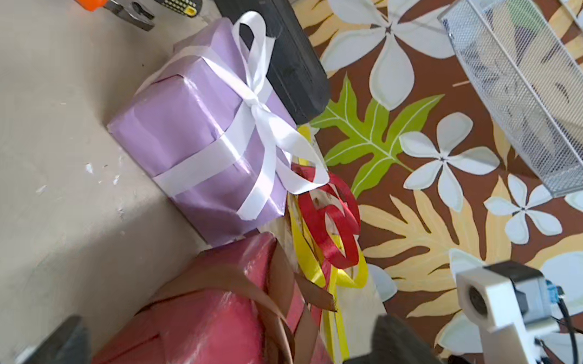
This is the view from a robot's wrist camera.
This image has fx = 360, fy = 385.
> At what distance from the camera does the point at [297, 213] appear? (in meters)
0.477 meters
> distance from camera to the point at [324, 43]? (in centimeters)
71.4 centimeters
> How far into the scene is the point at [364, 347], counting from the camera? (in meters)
0.547 meters
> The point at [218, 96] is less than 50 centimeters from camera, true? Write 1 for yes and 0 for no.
1
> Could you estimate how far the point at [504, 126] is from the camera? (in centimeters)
58.0 centimeters
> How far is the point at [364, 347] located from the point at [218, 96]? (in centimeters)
41.7 centimeters
